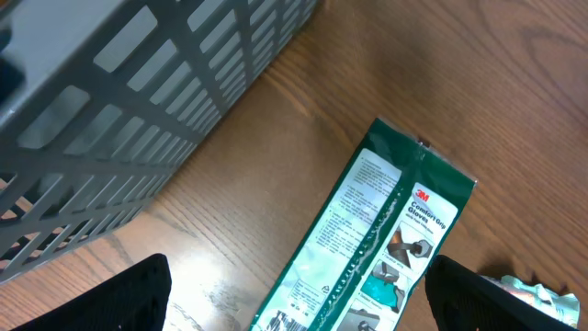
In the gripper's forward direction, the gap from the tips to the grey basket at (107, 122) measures 5 cm.
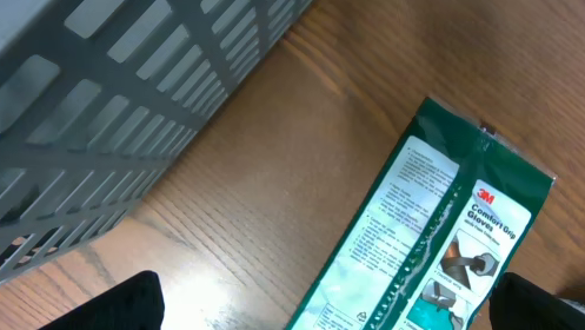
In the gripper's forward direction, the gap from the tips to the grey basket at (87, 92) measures 5 cm.
